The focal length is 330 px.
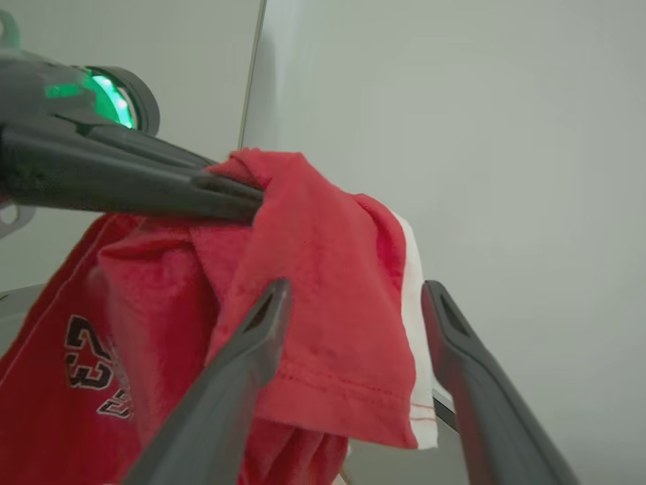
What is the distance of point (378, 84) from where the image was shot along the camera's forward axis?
804 mm

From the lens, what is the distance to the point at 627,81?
45.8 centimetres

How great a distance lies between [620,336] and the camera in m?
0.495

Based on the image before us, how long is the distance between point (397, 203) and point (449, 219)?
13.4 centimetres

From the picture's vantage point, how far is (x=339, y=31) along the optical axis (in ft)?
2.850

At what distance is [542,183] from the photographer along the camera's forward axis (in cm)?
56.7

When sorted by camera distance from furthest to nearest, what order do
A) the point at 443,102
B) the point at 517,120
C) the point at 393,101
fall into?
the point at 393,101 → the point at 443,102 → the point at 517,120

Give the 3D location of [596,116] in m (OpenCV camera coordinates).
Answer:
(0.449, -0.210, 0.499)

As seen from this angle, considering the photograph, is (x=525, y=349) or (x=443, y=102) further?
(x=443, y=102)

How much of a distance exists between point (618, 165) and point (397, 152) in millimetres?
437

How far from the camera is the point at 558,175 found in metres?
0.549

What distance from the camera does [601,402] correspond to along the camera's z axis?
518 millimetres

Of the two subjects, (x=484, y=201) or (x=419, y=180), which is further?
(x=419, y=180)

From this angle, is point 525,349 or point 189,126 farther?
point 189,126

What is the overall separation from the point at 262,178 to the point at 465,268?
0.669 meters

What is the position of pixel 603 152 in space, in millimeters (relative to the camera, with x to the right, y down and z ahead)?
(463, -152, 497)

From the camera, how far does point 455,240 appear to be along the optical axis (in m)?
0.702

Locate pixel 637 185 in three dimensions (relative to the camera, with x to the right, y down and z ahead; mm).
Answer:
(499, -94, 466)

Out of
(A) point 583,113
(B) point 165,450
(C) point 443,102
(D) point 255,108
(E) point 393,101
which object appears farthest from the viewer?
(D) point 255,108

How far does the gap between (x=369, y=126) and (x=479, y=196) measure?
334 millimetres

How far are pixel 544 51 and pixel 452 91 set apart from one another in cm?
17.6

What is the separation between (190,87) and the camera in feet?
2.329

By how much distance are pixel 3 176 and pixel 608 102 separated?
70.0 centimetres
